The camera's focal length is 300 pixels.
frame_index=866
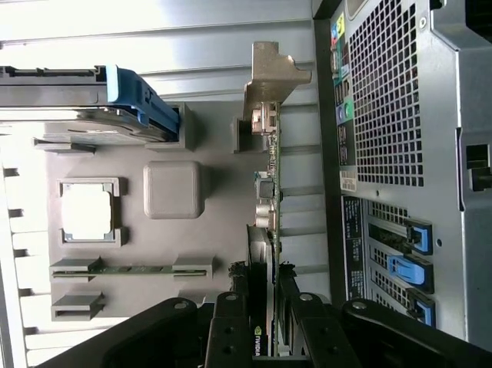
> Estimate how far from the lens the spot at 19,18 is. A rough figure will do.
29 centimeters or so.
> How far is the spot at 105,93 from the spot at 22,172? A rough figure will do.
Around 22 centimeters.
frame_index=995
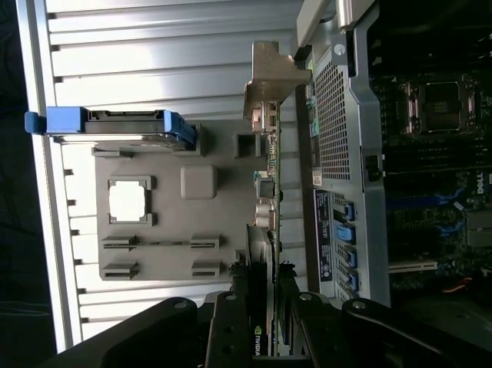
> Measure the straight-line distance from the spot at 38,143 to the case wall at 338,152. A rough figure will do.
About 37 centimeters, straight-line.
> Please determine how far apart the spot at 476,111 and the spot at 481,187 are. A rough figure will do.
I get 10 centimeters.
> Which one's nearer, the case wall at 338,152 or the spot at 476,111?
That's the case wall at 338,152.
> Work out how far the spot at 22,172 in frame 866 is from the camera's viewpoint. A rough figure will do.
I'd estimate 29 centimeters.
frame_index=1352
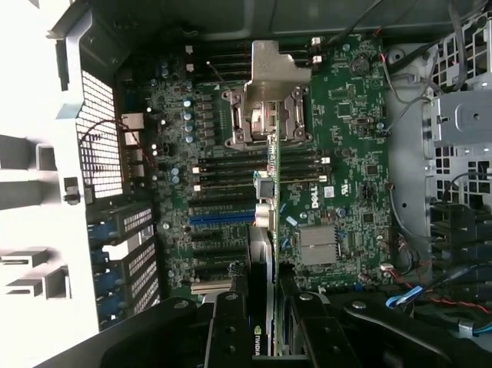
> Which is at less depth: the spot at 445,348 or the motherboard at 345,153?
Closer: the spot at 445,348
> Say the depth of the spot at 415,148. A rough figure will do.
38 centimeters, roughly.
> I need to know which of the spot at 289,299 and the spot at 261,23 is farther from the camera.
My answer is the spot at 261,23.
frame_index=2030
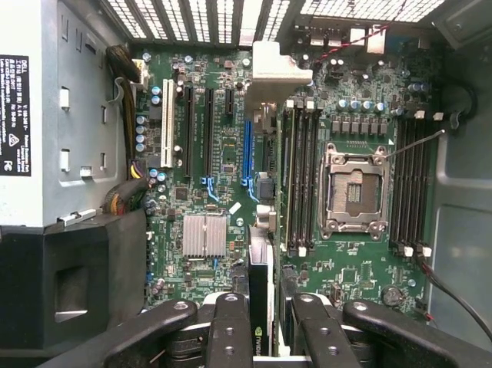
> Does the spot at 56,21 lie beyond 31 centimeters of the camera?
Nope.
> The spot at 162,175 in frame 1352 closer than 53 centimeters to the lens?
Yep.
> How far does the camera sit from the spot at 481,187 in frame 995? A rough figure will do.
About 38 centimeters from the camera.
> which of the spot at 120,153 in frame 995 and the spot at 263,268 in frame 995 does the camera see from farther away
Looks like the spot at 120,153 in frame 995.
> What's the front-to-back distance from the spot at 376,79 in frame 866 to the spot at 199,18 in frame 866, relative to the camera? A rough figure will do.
By about 9 centimeters.
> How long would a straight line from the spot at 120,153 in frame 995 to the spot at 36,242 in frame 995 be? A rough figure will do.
Approximately 118 centimeters.
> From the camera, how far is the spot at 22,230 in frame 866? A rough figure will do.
Maybe 29 centimeters.
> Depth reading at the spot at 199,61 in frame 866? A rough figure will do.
Estimated at 29 centimeters.
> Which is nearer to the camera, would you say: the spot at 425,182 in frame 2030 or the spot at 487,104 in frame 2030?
That would be the spot at 487,104 in frame 2030.
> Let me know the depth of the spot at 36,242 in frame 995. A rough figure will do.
125 centimeters.
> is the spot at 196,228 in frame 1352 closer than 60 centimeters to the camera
Yep.
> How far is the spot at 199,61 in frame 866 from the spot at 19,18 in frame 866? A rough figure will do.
I'd say 18 centimeters.
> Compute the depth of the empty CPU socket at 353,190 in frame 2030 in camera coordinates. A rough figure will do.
Roughly 32 centimeters.
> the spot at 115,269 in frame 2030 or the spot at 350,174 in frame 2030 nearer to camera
The spot at 115,269 in frame 2030, it seems.
